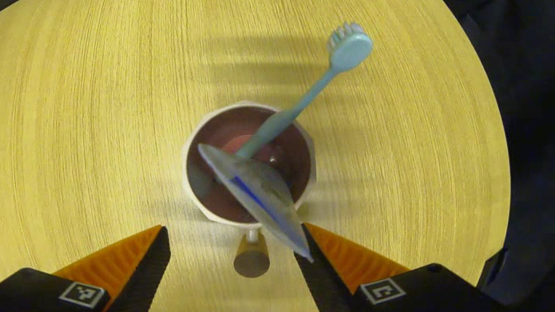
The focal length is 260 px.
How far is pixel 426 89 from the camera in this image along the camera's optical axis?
0.30 meters

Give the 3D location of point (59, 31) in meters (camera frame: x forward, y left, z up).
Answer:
(0.238, 0.329, 0.214)

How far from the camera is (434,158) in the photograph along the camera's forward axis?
0.957 ft

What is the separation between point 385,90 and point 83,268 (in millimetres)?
339

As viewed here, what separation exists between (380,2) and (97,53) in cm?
42.4

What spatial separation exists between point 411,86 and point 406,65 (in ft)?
0.11

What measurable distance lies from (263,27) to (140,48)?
158 mm

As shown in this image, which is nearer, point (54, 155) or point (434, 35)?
point (54, 155)

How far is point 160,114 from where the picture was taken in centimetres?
25.4

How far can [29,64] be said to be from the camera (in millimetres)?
230

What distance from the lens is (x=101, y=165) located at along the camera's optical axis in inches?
9.33

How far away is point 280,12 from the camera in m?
0.28

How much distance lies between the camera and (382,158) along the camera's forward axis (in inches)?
11.07

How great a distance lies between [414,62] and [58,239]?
55.2cm

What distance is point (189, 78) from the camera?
0.26 metres

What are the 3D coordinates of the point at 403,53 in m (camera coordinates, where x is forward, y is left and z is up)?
(0.302, -0.185, 0.155)

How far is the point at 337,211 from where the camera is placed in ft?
0.88

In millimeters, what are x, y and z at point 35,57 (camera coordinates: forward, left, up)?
(232, 371, 168)

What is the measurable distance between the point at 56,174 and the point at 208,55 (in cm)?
25.6
